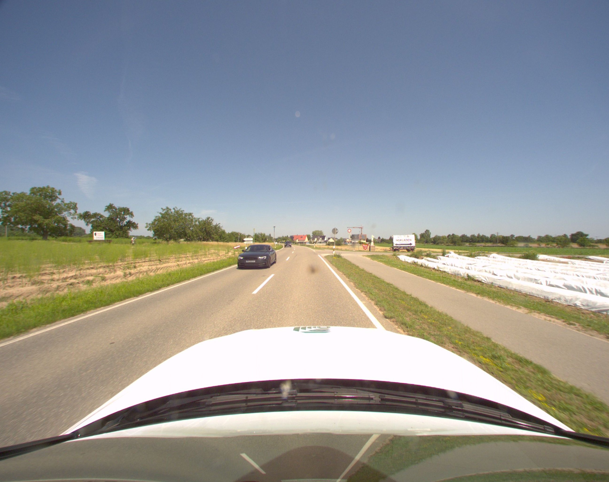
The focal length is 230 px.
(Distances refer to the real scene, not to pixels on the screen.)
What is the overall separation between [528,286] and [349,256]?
1620 centimetres

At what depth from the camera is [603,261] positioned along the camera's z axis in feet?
65.5

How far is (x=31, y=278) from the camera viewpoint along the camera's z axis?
9.19 metres

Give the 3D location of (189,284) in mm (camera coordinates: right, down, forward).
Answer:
(-4342, 1624, 8311)

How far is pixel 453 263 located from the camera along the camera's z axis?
59.2 feet

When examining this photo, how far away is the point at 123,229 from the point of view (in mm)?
77438

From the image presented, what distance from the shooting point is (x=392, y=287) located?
318 inches

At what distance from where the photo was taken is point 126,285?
7.97 m

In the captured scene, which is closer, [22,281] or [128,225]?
[22,281]

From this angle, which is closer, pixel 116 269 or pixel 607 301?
pixel 607 301

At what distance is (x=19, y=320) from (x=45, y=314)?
406mm

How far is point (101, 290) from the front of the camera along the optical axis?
295 inches

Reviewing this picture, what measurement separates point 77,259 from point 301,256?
15419 mm

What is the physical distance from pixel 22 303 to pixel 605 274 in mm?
26036

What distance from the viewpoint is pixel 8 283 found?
8562 mm

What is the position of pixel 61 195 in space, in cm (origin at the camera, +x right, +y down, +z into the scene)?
(-6621, -1173, 6095)

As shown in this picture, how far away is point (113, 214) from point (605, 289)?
101264 mm

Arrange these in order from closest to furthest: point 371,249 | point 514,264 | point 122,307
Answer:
point 122,307, point 514,264, point 371,249

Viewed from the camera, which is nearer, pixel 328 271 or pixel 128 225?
pixel 328 271

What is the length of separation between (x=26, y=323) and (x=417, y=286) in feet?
34.4

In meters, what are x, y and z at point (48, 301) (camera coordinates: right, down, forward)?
(-6.80, 1.59, 5.96)

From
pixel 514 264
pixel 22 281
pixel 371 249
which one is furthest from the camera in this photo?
pixel 371 249

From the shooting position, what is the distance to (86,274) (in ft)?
37.1
